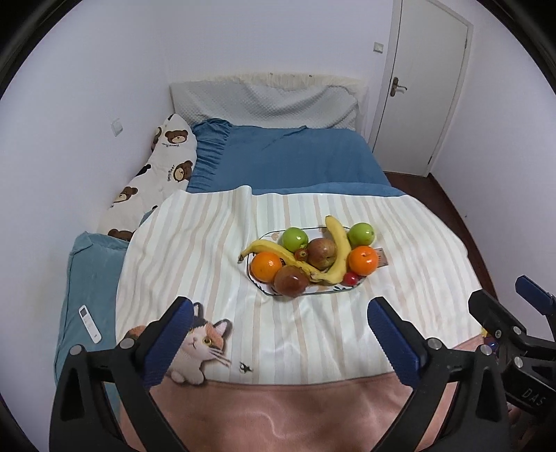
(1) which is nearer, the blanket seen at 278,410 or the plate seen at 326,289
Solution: It's the blanket.
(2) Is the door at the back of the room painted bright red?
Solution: No, the door is white.
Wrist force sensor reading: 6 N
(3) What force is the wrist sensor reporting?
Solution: The wrist force sensor reports 6 N.
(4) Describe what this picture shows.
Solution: Black gripper fingers reach over a bed in a white-walled room, with a plate of fruit, a plush toy, a white remote and a bear-print pillow on or around it.
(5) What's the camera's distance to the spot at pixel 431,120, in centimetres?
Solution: About 142.0cm from the camera.
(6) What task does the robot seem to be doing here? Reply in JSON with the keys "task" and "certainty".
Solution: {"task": "picking up or placing items among the fruit on the bed", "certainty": "low"}
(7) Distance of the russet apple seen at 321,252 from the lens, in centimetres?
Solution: 41.0cm.
